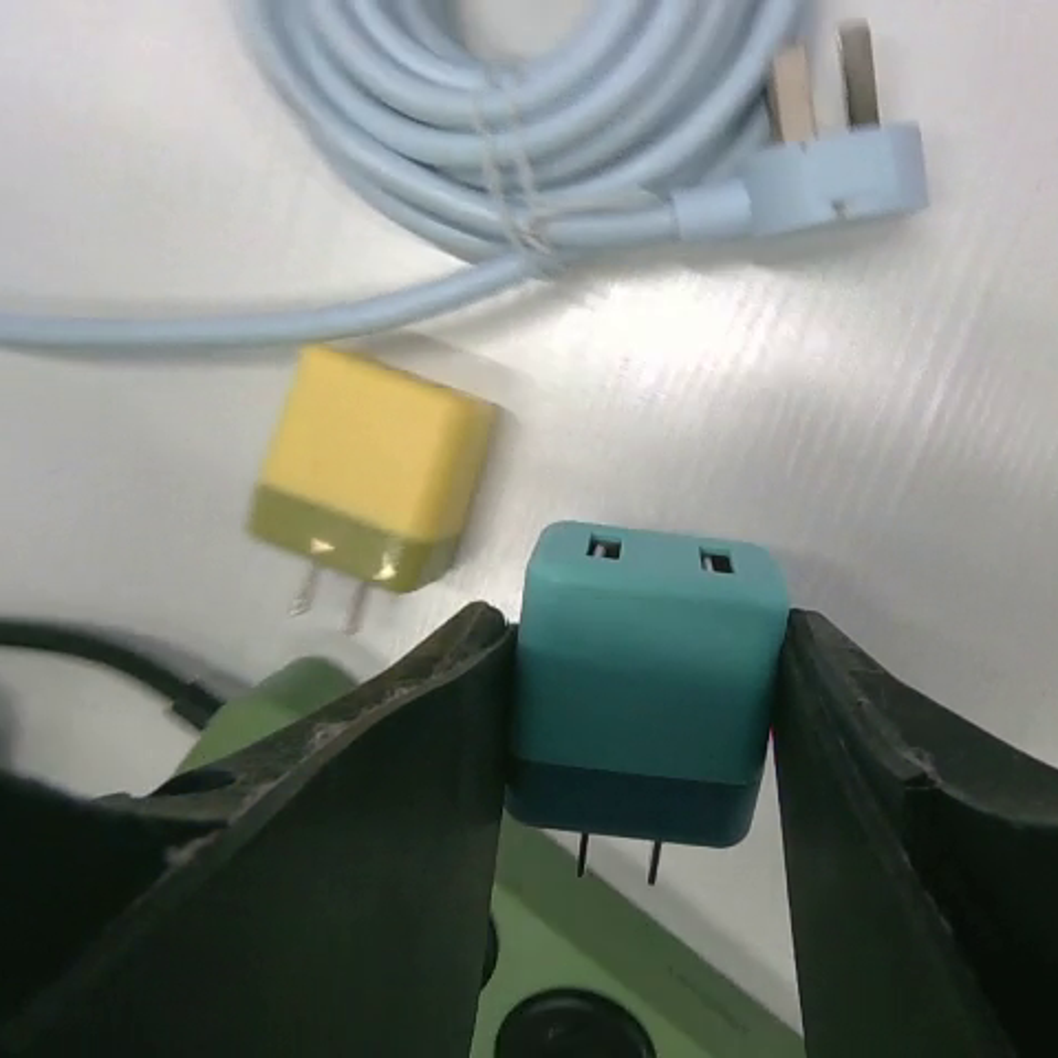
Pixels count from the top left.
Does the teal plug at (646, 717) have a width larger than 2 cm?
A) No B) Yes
B) Yes
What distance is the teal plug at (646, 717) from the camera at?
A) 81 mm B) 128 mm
B) 128 mm
